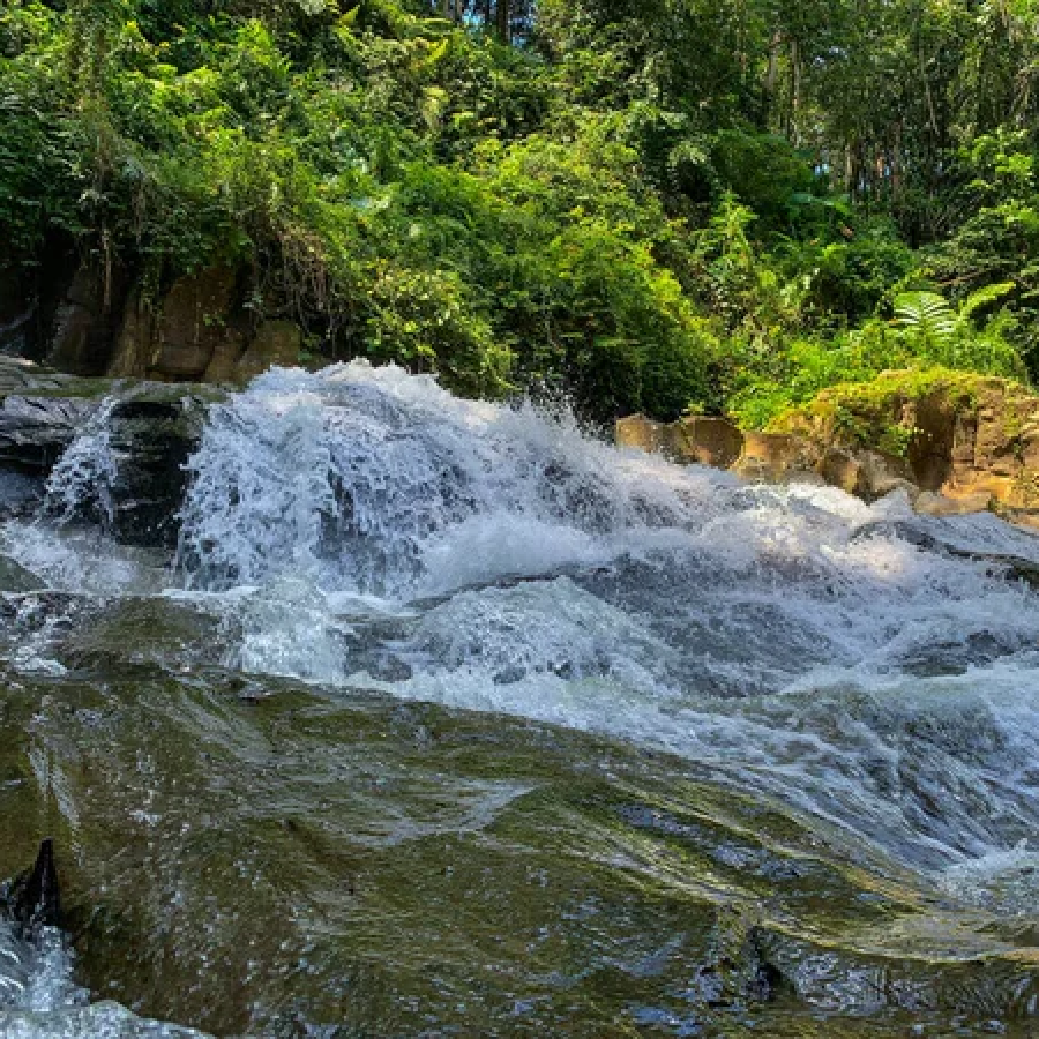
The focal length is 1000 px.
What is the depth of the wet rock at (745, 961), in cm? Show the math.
Endpoints: (697, 983), (792, 984)
Actual span ≈ 16.4 cm
Apparent span = √((792 - 697)² + (984 - 983)²) = 95 px
Depth = focal length × actual span / apparent span = 1000 × 16.4 / 95 = 172.6 cm
